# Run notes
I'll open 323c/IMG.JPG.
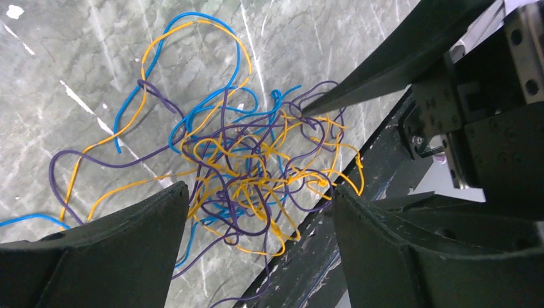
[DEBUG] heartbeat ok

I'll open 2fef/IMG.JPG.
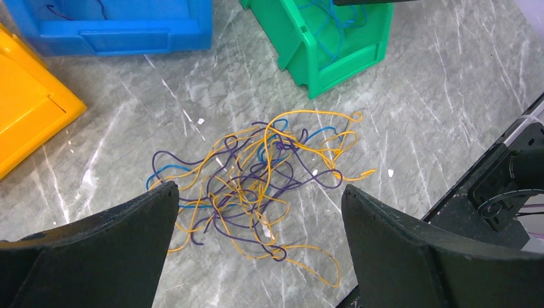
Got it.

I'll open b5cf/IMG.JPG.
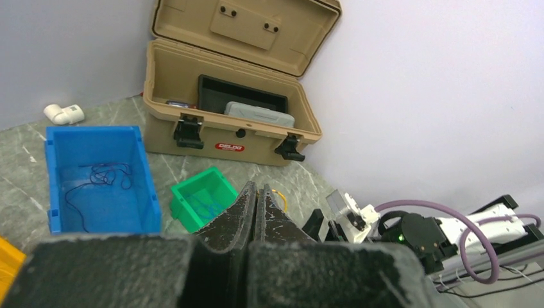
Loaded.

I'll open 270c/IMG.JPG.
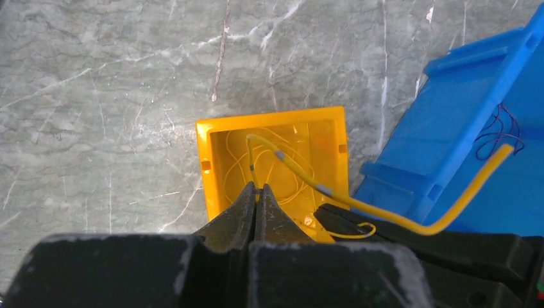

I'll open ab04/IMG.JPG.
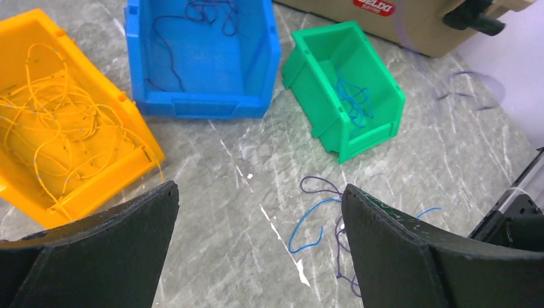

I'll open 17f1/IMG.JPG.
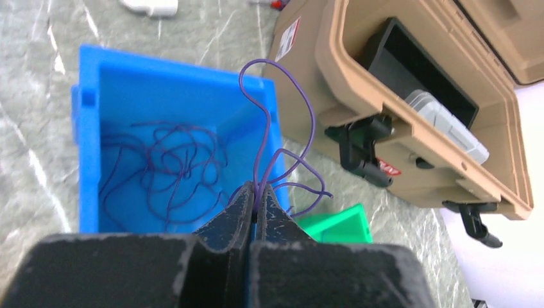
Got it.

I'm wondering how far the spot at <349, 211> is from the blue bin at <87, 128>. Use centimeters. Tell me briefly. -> They're about 27.2 cm apart.
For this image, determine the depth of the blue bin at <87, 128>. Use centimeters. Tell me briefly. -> Somewhere near 16.7 cm.
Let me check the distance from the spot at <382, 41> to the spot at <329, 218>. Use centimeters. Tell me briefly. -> Somewhere around 26.1 cm.
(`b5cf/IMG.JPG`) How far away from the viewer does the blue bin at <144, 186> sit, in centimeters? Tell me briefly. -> The camera is 51.9 cm from the blue bin at <144, 186>.
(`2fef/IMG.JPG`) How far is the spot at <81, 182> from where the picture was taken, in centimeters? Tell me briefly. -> The spot at <81, 182> sits about 26.0 cm away.
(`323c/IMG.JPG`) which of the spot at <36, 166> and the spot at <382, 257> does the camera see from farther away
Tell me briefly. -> The spot at <36, 166>, by depth.
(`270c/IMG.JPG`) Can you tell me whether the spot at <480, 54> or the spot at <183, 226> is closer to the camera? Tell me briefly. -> the spot at <480, 54>
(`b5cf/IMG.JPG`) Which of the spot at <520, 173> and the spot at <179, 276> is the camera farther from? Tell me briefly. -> The spot at <520, 173> is further.
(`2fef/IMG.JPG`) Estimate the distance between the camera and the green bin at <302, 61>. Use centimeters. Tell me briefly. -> Depth: 29.6 cm.
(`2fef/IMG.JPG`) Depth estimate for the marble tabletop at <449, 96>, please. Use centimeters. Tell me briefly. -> Estimated at 40.8 cm.
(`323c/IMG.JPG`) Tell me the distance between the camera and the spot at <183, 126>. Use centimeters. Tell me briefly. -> I'd estimate 20.2 cm.
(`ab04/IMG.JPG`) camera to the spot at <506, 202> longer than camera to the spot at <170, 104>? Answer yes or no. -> yes
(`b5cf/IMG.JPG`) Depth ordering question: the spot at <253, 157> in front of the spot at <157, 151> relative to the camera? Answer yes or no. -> no
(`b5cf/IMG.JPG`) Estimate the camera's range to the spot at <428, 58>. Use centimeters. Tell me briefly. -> The spot at <428, 58> sits about 66.2 cm away.
